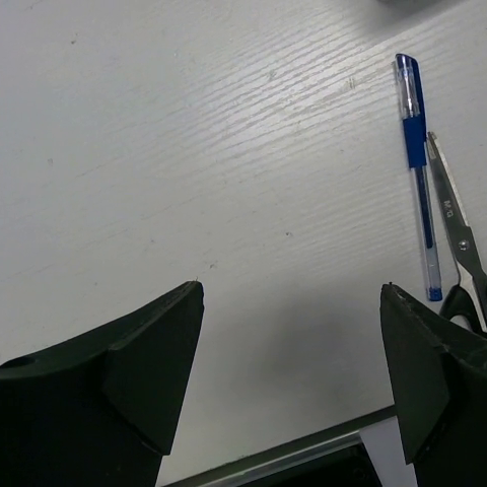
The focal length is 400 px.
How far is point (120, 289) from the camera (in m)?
0.264
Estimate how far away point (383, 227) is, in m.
0.248
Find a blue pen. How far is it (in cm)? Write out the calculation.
Pixel: (411, 100)
Edges: (405, 55), (437, 300)
Size in the image = √((437 - 405)² + (300 - 55)²) = 247 px
Real size ≈ 14.8 cm
Distance from the camera = focal length · real size / size in the image = 400 · 14.8 / 247 = 24.0 cm
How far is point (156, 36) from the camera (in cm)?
23.8
